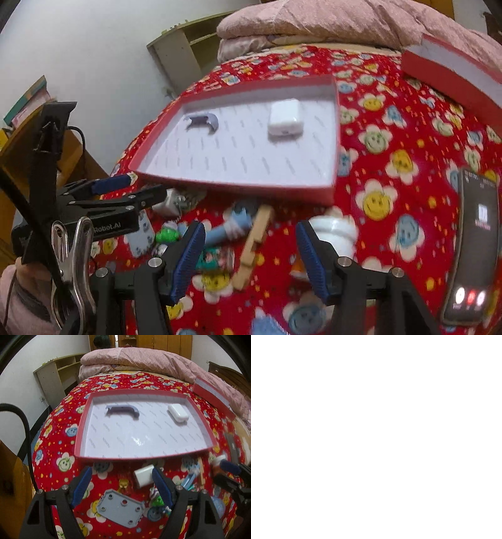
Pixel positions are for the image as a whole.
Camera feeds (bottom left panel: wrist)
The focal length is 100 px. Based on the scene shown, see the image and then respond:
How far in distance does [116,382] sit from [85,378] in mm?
432

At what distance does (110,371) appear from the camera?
1.804 feet

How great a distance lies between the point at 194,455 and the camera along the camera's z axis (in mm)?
150

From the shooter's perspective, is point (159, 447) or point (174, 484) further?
point (159, 447)

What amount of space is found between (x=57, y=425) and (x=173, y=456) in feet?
0.844

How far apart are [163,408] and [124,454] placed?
16.0cm

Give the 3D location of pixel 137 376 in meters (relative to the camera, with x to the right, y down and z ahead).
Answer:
(0.078, -0.325, 0.391)

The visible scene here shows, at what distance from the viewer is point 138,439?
17.4 centimetres

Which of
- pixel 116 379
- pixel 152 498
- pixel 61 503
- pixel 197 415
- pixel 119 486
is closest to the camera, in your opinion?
pixel 61 503

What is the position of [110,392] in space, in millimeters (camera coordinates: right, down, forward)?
(-26, -125, 215)

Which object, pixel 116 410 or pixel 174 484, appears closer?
pixel 174 484

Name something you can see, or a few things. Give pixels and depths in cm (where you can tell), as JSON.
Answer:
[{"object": "red-rimmed white tray", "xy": [199, 418], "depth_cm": 18.4}, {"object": "pink quilt", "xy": [141, 358]}, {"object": "grey handle", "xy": [123, 410], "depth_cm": 20.8}, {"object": "white earbud case", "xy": [177, 412], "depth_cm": 18.3}, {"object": "red box lid", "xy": [213, 395]}, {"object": "small green toy", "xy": [158, 500], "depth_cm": 10.8}]

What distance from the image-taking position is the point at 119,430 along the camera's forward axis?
185mm

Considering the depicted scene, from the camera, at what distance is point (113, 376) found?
1.364 ft

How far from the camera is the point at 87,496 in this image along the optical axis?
0.129m

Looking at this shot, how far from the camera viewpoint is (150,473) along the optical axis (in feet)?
0.400

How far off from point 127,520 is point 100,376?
597 millimetres

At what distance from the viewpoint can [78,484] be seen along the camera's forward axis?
0.076m
